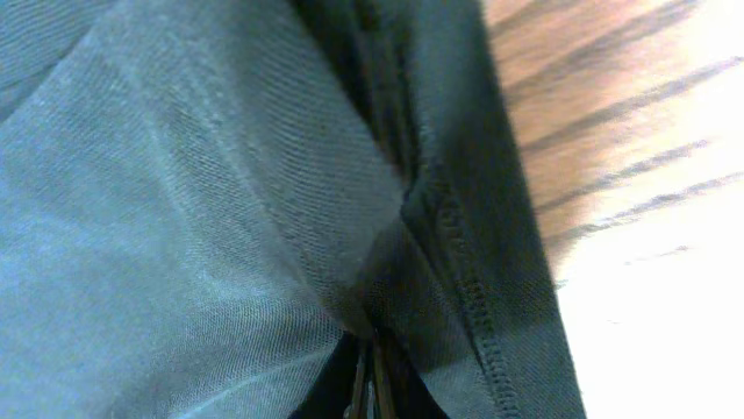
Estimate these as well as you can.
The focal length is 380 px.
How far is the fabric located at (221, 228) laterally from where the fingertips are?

From here, 3.6cm left.

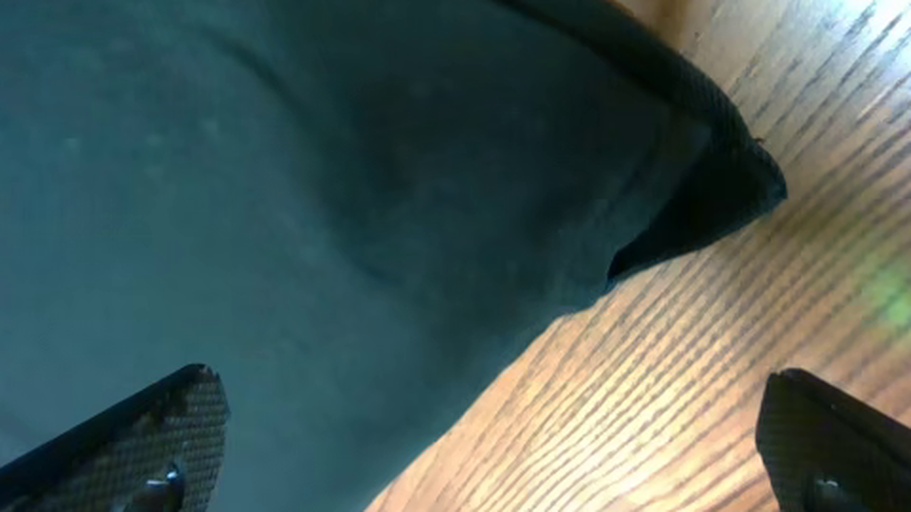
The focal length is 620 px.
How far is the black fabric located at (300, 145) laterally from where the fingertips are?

From here, 3.8cm left.

